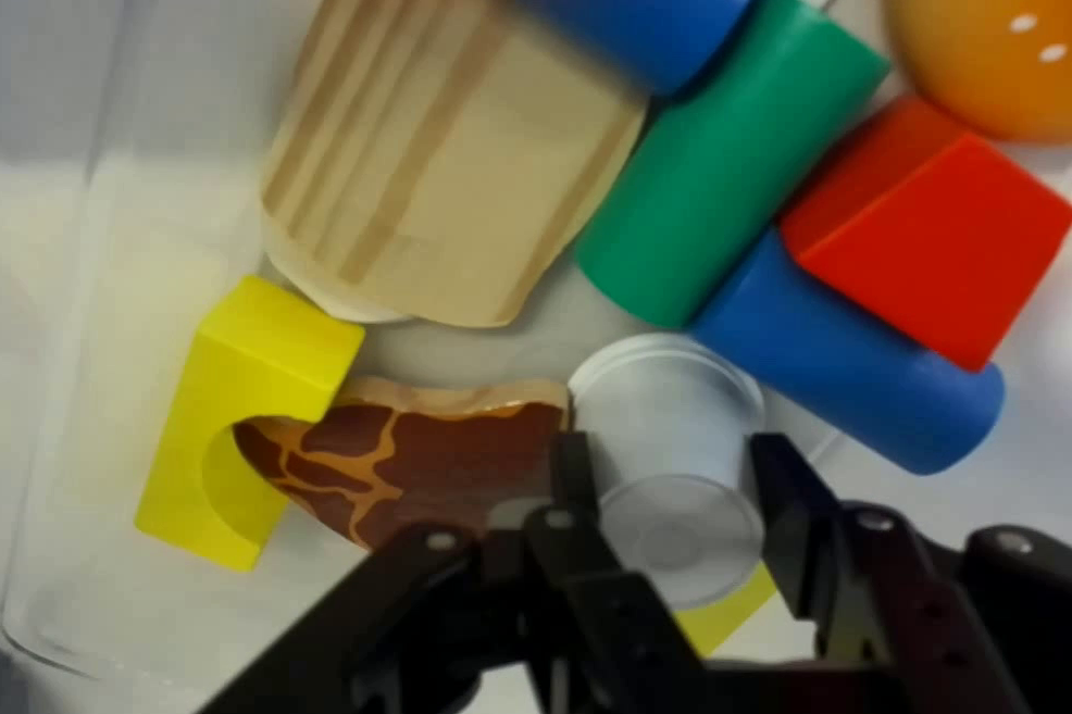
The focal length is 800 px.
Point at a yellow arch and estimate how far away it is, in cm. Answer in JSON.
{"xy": [221, 435], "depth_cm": 17.3}
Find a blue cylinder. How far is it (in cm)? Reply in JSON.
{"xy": [851, 347], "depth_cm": 15.4}
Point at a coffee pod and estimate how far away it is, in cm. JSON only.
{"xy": [674, 533], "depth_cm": 15.4}
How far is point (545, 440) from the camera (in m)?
0.179
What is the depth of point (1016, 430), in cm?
19.4
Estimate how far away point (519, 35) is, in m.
0.146
